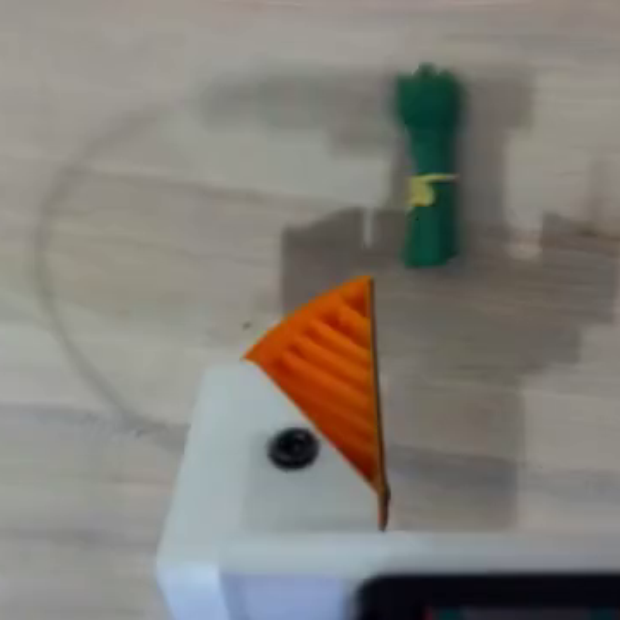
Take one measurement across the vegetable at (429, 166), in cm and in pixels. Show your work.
Physical span ≈ 10.5 cm
Opposite edges: (429, 64), (429, 266)
Apparent span = 266 - 64 = 202 px
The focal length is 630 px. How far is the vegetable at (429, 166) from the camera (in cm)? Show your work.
Depth = focal length · physical span / apparent span = 630 · 10.5 / 202 = 32.7 cm
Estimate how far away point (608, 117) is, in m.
0.34
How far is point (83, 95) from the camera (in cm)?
33.2
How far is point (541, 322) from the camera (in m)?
0.35
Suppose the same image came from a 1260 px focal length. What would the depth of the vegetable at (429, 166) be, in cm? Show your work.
Depth = focal length · physical span / apparent span = 1260 · 10.5 / 202 = 65.5 cm
